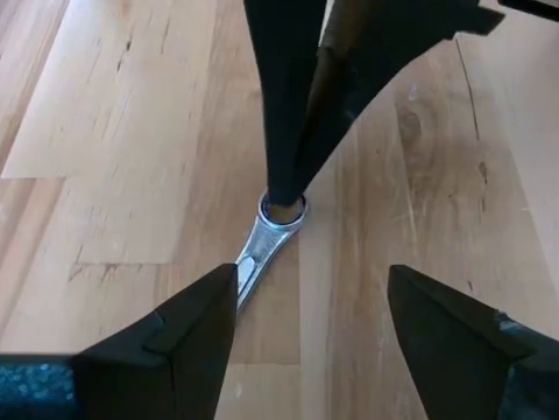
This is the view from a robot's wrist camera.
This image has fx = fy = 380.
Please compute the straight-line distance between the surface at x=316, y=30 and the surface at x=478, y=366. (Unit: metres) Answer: 0.076 metres
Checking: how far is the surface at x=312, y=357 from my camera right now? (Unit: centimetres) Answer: 12.4 centimetres
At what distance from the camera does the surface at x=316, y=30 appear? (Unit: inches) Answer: 3.3 inches
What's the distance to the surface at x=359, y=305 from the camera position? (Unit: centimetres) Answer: 13.1 centimetres
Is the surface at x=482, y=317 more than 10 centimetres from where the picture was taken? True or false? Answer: false
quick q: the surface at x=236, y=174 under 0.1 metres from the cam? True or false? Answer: false
